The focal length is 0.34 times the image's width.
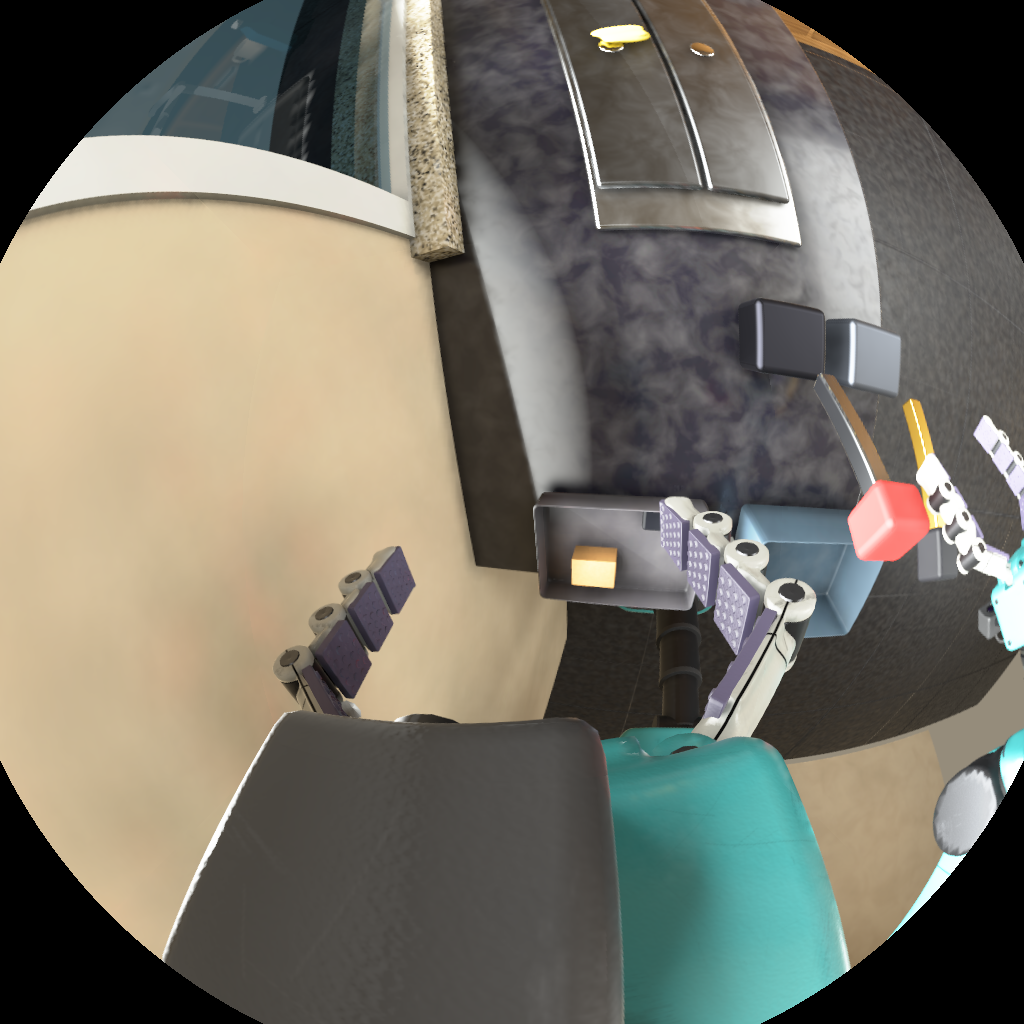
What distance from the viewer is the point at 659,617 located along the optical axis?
3.205 feet

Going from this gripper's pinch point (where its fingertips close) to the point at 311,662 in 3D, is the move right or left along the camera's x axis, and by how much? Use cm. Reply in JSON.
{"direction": "left", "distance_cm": 6.9}

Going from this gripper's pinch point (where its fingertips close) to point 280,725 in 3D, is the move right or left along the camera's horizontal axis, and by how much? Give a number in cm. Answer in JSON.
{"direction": "left", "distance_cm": 3.0}

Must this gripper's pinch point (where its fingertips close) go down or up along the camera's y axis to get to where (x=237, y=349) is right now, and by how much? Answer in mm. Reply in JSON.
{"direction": "up", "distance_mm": 143}

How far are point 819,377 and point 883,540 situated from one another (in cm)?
17.3

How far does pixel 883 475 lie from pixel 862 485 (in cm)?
2.1

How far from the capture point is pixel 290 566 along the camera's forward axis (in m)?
0.264

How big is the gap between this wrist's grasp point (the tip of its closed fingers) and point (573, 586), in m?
0.469

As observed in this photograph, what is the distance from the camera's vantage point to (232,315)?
0.572ft

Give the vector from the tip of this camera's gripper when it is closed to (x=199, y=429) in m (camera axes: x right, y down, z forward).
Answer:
(-0.234, -0.075, 0.022)

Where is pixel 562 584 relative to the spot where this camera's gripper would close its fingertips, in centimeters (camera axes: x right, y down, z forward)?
(8.2, 11.5, 45.2)

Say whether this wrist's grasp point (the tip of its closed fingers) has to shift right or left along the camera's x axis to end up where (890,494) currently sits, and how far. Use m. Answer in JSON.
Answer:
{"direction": "right", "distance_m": 0.236}

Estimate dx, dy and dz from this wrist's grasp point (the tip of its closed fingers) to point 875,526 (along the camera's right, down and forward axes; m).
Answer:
(0.229, -0.006, -0.016)

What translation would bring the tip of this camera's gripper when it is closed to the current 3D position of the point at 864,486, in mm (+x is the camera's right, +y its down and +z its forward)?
(255, -34, 10)

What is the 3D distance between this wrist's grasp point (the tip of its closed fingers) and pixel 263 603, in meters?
0.245

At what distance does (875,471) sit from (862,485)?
0.017 metres

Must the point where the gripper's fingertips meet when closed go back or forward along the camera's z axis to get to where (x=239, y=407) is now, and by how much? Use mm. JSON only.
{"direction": "forward", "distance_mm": 53}

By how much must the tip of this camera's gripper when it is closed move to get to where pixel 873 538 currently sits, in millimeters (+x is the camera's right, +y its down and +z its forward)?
(230, 2, -14)

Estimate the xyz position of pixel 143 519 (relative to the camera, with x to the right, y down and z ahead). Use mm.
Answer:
(-243, 5, 132)

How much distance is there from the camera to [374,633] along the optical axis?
11.6cm
